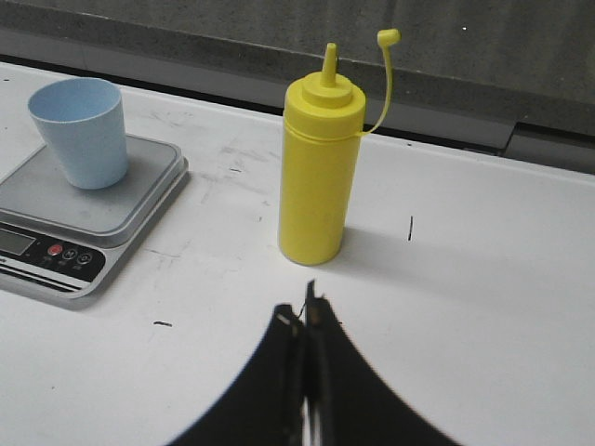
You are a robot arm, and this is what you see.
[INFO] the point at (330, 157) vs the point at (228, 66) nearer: the point at (330, 157)
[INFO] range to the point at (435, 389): 35.2 cm
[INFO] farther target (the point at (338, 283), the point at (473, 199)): the point at (473, 199)
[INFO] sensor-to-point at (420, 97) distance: 55.0 cm
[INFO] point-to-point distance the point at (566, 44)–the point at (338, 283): 48.3 cm
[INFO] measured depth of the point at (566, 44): 62.3 cm
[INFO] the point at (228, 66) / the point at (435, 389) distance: 44.5 cm
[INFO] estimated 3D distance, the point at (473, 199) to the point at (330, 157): 24.9 cm
